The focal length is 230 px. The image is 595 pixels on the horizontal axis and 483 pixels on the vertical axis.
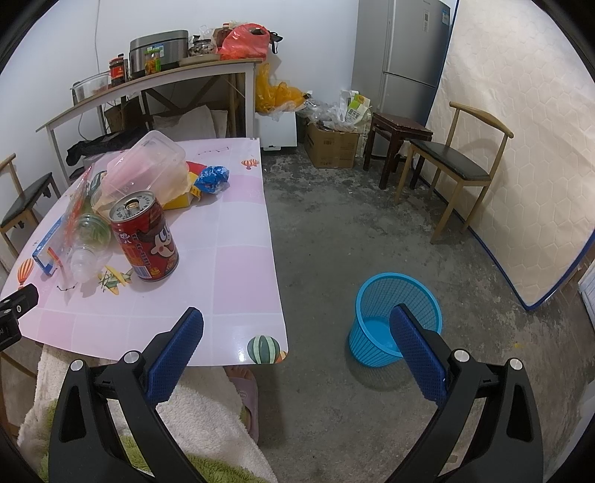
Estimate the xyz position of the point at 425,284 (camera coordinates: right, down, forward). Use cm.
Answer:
(54.2, 15.7, 83.5)

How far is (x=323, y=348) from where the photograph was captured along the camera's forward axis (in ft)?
2.098

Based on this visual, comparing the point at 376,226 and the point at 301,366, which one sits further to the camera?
the point at 376,226

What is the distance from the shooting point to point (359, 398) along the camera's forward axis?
522 mm

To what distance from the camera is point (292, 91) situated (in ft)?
4.982

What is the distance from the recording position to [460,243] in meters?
1.040

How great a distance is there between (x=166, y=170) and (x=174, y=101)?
165.7 cm

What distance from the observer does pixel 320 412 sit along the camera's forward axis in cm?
49.4

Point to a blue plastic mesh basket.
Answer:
(374, 331)

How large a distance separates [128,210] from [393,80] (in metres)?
1.797

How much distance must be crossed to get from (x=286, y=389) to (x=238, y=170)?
562 millimetres

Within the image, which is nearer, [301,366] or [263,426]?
[263,426]

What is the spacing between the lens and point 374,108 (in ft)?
4.757

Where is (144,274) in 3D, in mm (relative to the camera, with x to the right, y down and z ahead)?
(-176, 32, 223)

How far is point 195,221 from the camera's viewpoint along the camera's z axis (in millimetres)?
316

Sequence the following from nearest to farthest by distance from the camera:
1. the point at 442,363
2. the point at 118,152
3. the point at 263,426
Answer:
the point at 442,363 < the point at 263,426 < the point at 118,152

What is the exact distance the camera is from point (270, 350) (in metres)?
0.197

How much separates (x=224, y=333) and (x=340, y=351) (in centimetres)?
53.0
